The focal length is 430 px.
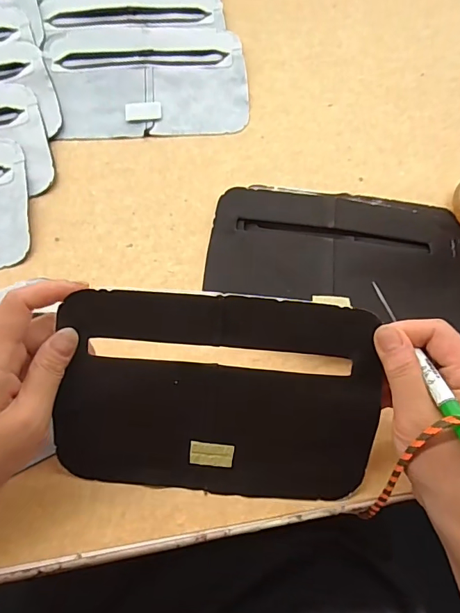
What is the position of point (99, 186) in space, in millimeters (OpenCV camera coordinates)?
(-112, -103, 372)

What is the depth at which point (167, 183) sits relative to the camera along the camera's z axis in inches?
14.77

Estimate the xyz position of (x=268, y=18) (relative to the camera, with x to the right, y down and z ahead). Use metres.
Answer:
(0.040, -0.298, 0.449)

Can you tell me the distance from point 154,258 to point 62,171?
0.118 metres

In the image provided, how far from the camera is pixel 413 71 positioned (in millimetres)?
433

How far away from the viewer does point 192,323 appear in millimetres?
256

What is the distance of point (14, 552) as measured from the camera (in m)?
0.266

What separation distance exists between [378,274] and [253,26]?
0.982ft

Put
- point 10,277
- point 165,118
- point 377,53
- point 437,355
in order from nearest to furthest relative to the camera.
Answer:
point 437,355
point 10,277
point 165,118
point 377,53

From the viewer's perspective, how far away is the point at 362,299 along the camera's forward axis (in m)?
0.317

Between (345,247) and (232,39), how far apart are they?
0.828 feet

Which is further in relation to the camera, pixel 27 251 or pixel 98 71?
pixel 98 71

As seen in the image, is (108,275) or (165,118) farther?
(165,118)

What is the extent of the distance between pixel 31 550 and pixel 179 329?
166 mm

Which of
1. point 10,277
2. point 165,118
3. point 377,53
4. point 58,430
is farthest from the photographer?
point 377,53

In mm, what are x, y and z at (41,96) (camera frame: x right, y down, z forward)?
(-174, -194, 399)

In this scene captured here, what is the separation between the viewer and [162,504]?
278 mm

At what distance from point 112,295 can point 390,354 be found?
0.163 m

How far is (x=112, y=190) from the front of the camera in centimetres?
37.2

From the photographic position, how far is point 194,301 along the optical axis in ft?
0.831

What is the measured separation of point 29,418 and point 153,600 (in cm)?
25.9

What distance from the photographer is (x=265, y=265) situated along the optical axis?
13.30 inches

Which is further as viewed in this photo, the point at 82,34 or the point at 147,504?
the point at 82,34
